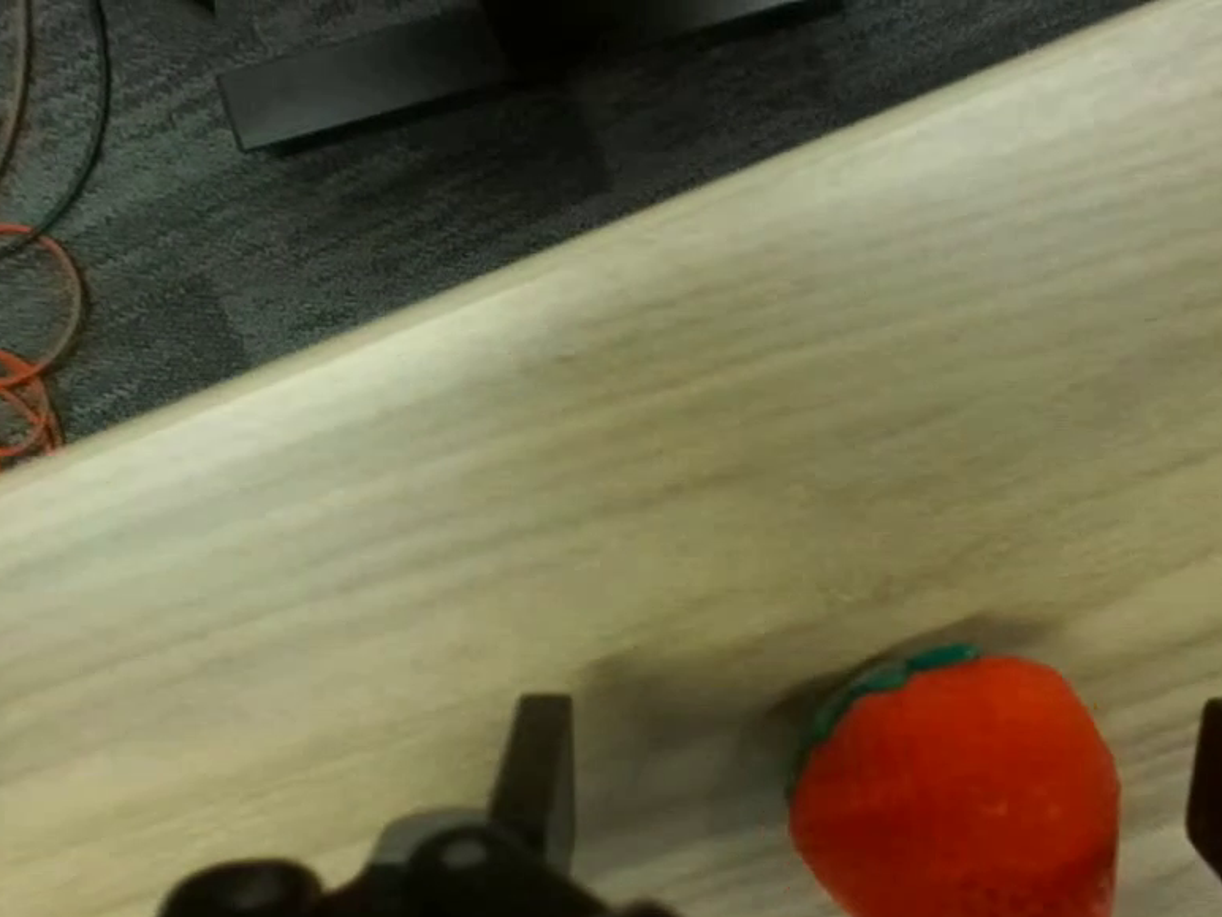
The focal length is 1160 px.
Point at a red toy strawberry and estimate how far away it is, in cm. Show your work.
Location: (956, 825)
Endpoints: (791, 791), (1118, 836)
Apparent size = √((1118 - 791)² + (836 - 791)²) = 330 px
Physical size ≈ 4.3 cm
Depth = focal length · physical size / apparent size = 1160 · 4.3 / 330 = 15.1 cm
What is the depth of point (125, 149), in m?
1.148
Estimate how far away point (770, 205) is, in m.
0.169
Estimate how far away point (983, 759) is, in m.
0.150
